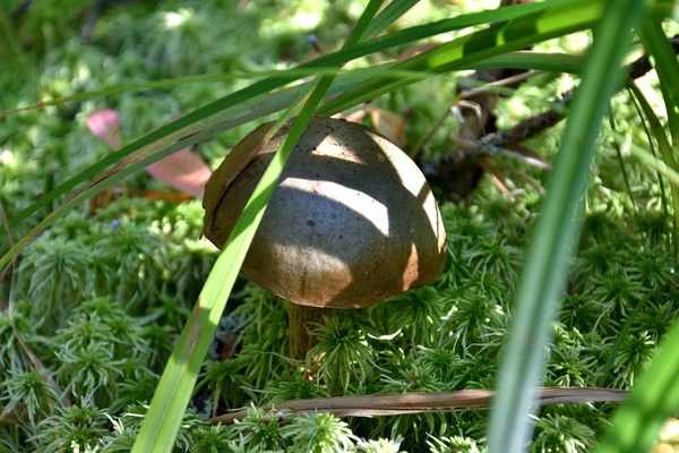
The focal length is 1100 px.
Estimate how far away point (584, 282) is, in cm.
35.0
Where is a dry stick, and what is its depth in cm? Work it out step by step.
Position in the image: (427, 401)
Endpoints: (209, 421), (624, 391)
Apparent size = sqrt((624 - 209)^2 + (421 - 391)^2) = 416 px
Actual size: about 10.8 cm
Distance from the camera = focal length * actual size / apparent size = 1100 * 10.8 / 416 = 28.6 cm
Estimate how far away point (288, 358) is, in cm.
32.1
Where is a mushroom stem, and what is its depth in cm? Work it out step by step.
Position in the image: (304, 327)
Endpoints: (293, 358), (312, 307)
Apparent size = sqrt((312 - 293)^2 + (358 - 307)^2) = 54 px
Actual size: about 1.6 cm
Distance from the camera = focal length * actual size / apparent size = 1100 * 1.6 / 54 = 32.6 cm
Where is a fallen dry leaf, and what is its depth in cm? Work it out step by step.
Position in the image: (161, 170)
Endpoints: (87, 117), (204, 185)
Apparent size = sqrt((204 - 87)^2 + (185 - 117)^2) = 135 px
Actual size: about 4.7 cm
Distance from the camera = focal length * actual size / apparent size = 1100 * 4.7 / 135 = 38.3 cm
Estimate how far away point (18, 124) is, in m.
0.43
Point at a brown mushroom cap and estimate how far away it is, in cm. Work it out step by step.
Position in the image: (333, 216)
Endpoints: (208, 182), (444, 248)
Apparent size = sqrt((444 - 208)^2 + (248 - 182)^2) = 245 px
Actual size: about 6.4 cm
Distance from the camera = focal length * actual size / apparent size = 1100 * 6.4 / 245 = 28.7 cm
